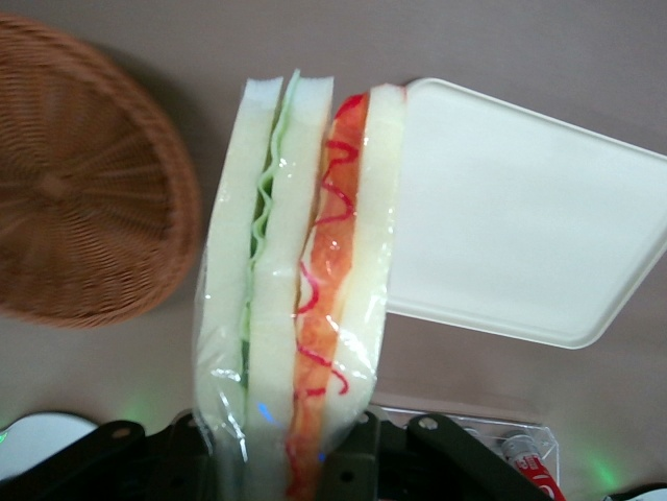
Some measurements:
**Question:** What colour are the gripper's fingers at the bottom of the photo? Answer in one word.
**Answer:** Black

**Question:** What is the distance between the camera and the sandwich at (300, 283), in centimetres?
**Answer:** 10.7 cm.

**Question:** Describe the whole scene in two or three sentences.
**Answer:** A black gripper holds a sandwich in clear plastic wrapping above a plain greyish-brown surface. A round brown wicker basket is on the left and a pale, rounded-corner tray is on the right. Near the bottom right, a clear container holds a red and white item, and rounded white objects are partly visible at the lower edges.

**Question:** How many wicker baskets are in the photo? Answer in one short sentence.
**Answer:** There is one wicker basket.

